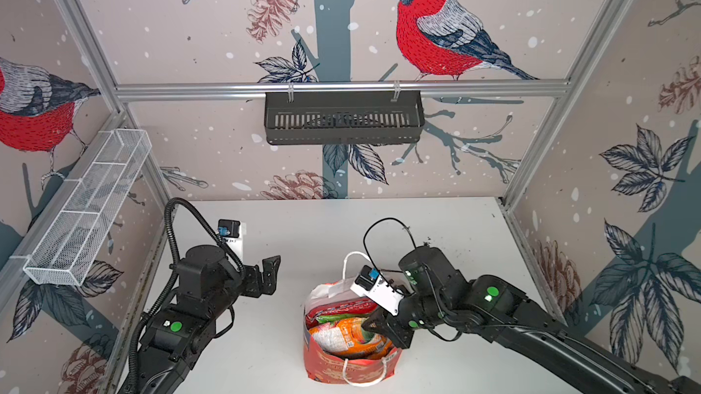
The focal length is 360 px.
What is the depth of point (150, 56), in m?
0.899
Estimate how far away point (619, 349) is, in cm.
80.7
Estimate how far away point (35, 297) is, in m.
0.715
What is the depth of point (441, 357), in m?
0.893
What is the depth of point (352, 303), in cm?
76.0
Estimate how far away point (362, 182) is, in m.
1.228
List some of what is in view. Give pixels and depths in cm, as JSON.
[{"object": "black hanging basket", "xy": [328, 118], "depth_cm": 107.7}, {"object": "white wire mesh shelf", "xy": [86, 221], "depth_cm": 77.3}, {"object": "horizontal aluminium frame bar", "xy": [348, 96], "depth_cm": 93.2}]
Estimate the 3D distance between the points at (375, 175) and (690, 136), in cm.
74.1
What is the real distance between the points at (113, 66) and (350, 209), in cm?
78.0
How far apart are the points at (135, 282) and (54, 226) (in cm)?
42.2
